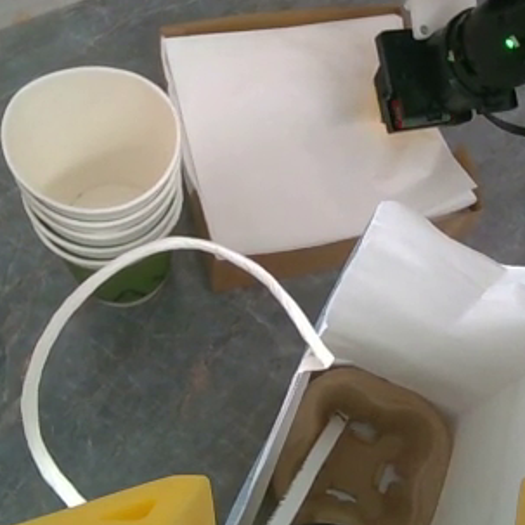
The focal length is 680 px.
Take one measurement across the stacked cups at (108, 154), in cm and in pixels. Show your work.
Actual size ≈ 8.7 cm
Edges: (22, 198), (177, 120)
Size in pixels = √((177 − 22)² + (198 − 120)²) = 174 px
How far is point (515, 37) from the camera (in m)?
0.372
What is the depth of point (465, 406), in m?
0.429
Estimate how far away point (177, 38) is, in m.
0.538
